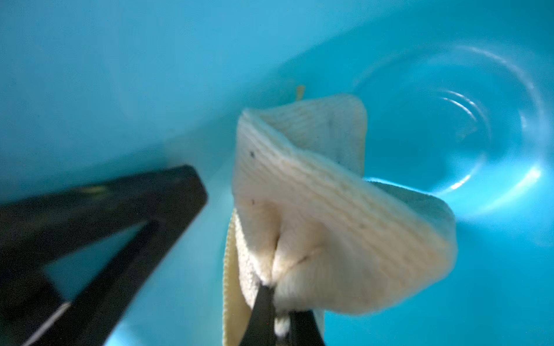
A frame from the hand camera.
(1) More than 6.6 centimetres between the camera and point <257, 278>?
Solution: yep
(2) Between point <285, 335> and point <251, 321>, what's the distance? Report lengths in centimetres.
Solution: approx 1.3 centimetres
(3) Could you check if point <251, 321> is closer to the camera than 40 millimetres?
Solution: nope
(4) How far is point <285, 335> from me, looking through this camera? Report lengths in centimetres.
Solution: Estimated at 6.8 centimetres.
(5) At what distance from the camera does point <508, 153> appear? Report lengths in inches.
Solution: It's about 5.4 inches away.
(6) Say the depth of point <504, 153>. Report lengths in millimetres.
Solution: Looks like 138 millimetres.
